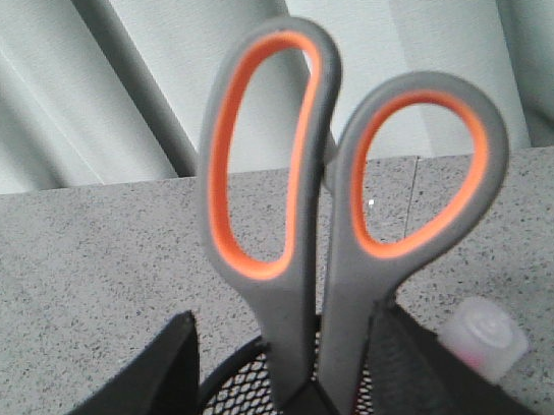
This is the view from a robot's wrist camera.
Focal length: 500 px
[request] Tell me how far it is between the scissors @ (303,211) and the spot at (132,54). I need it in cm.
[reply] A straight line from the scissors @ (303,211) to the spot at (132,54) would be 31.2 cm long.
[request] I need to know: is the spot at (158,213) nearer the camera than the scissors @ (303,211) is? True or false?
[reply] False.
[request] Measure the straight-line distance from the spot at (451,359) to the spot at (9,315). I need it in cm.
[reply] The distance from the spot at (451,359) to the spot at (9,315) is 35.8 cm.
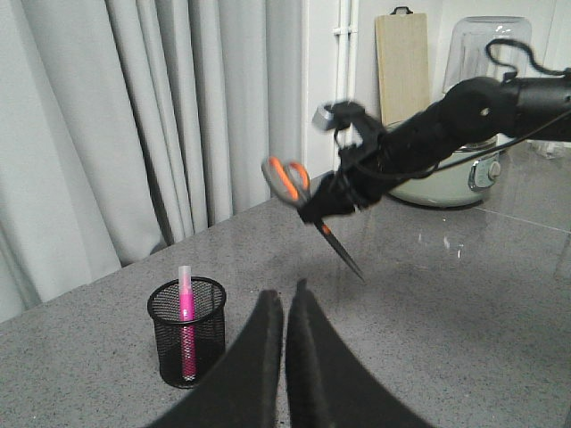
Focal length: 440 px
[request] Tell me how far it is between the wooden board @ (401,59) and the scissors @ (287,180). I need it in cm.
[reply] A straight line from the wooden board @ (401,59) to the scissors @ (287,180) would be 85.2 cm long.
[request] I need to know: is the spot at (312,332) nearer the camera than the wooden board @ (401,59) is? True or false?
[reply] True.
[request] Measure the straight-line distance from the spot at (153,233) to the bin @ (186,335). I need it in cm.
[reply] The distance from the spot at (153,233) to the bin @ (186,335) is 36.5 cm.
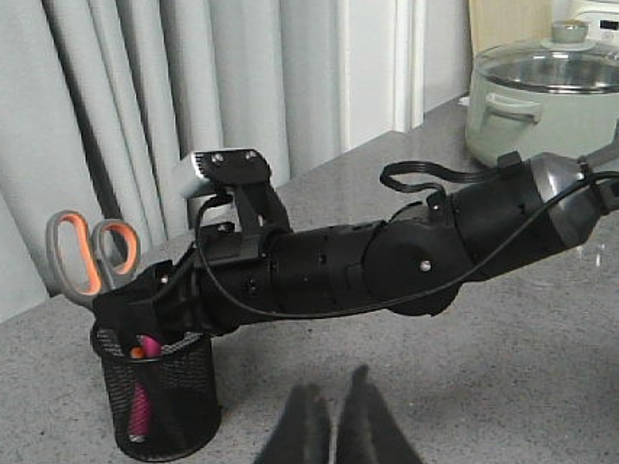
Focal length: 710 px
[request] Tell me how far it is between the bin @ (168,399) and the spot at (274,371). I need it in cm.
[reply] A straight line from the bin @ (168,399) to the spot at (274,371) would be 13.3 cm long.
[request] I need to know: is the bin @ (168,399) nearer the camera than the pale green lidded pot @ (566,93) is? True or false?
[reply] True.
[request] Measure the straight-line distance from the pale green lidded pot @ (566,93) to the spot at (451,205). I need it in cm.
[reply] The distance from the pale green lidded pot @ (566,93) to the spot at (451,205) is 50.8 cm.
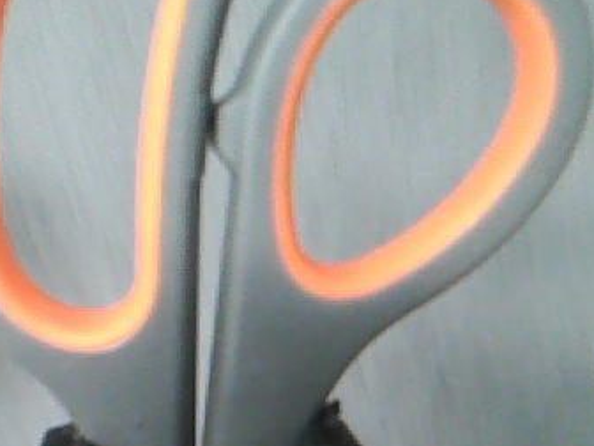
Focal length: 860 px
[request] Tell me how far it is between the spot at (529,257) and the spot at (582,427). I need it in cm.
[reply] A straight line from the spot at (529,257) to the spot at (582,427) would be 6.5 cm long.
[request] I need to know: is the spot at (198,110) nearer the camera than the spot at (582,427) is? True or false?
[reply] True.
[request] Measure the straight-line distance from the spot at (198,110) to the spot at (66,360). I need it in cm.
[reply] The distance from the spot at (198,110) to the spot at (66,360) is 3.5 cm.
